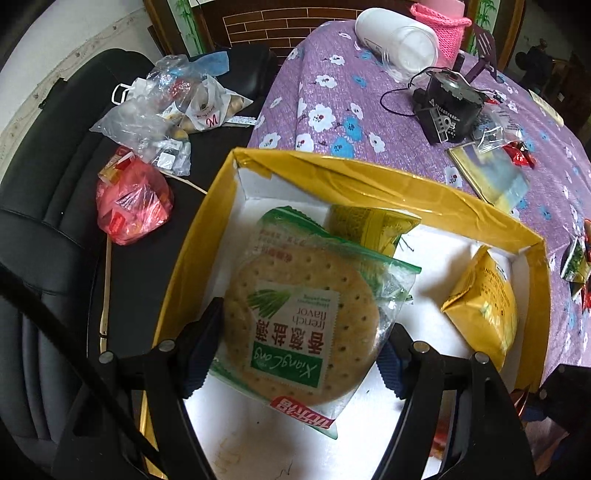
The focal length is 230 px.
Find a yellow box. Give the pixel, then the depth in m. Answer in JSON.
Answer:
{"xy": [388, 188], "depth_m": 0.114}

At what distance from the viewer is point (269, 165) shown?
0.116m

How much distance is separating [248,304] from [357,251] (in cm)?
5.3

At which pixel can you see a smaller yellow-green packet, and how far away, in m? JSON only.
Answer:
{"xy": [373, 225], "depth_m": 0.113}

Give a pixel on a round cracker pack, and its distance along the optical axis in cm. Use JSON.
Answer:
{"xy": [296, 325], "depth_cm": 8.7}

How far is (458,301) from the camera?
9.4 centimetres

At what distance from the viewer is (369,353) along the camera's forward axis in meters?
0.077

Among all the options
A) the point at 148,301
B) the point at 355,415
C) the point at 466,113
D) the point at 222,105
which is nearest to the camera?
the point at 355,415

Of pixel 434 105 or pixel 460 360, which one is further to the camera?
pixel 434 105

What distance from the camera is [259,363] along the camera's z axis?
9.0 cm

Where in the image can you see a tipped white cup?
(395, 41)

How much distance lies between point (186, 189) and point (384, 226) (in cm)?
59.3

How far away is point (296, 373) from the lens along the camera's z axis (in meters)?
0.083

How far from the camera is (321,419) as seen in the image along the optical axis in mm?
74

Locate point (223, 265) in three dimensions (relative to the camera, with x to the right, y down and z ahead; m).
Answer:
(-0.041, 0.013, 0.128)

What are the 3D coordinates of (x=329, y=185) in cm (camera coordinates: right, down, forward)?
(2.0, -3.2, 12.1)

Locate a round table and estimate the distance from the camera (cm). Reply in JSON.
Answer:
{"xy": [369, 111], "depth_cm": 18.1}

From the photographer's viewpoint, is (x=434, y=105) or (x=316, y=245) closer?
(x=316, y=245)

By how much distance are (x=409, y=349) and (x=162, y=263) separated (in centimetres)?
58.1

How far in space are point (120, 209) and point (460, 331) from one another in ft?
2.172

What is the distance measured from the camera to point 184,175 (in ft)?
1.932

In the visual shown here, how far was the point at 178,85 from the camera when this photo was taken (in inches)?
22.35
